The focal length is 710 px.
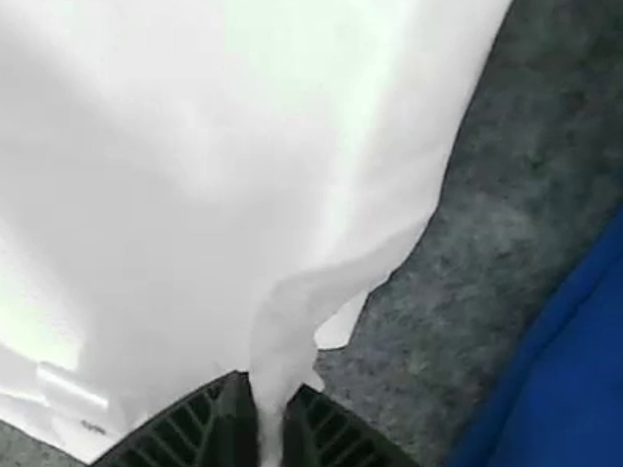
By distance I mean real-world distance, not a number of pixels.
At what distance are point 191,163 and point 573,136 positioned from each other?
0.258ft

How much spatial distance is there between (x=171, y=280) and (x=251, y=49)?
5.6cm

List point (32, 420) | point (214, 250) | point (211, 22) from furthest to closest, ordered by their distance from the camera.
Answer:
point (32, 420) > point (214, 250) > point (211, 22)

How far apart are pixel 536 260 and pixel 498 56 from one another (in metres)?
0.048

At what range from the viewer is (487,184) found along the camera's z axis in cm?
15.5

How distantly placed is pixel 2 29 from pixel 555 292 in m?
0.129

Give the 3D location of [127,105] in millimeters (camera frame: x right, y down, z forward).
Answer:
(-37, -26, 147)

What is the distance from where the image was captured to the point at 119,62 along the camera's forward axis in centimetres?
14.4

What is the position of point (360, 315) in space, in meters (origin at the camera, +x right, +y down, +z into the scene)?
(0.012, 0.020, 0.176)

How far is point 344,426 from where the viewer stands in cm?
11.4

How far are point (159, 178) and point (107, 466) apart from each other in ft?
0.229

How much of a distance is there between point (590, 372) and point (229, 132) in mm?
94

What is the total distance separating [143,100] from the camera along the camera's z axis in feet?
0.479

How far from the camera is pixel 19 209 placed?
0.533ft

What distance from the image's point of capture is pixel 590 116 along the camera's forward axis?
14.5 cm

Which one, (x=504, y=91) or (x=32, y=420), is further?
(x=32, y=420)

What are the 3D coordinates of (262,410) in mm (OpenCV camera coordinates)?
(-9, 33, 131)

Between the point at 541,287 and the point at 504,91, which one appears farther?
the point at 541,287

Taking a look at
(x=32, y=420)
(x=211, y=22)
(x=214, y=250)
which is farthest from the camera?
(x=32, y=420)

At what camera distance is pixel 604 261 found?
0.150 m

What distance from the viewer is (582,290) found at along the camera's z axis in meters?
0.155

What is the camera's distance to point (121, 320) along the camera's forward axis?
6.70 inches
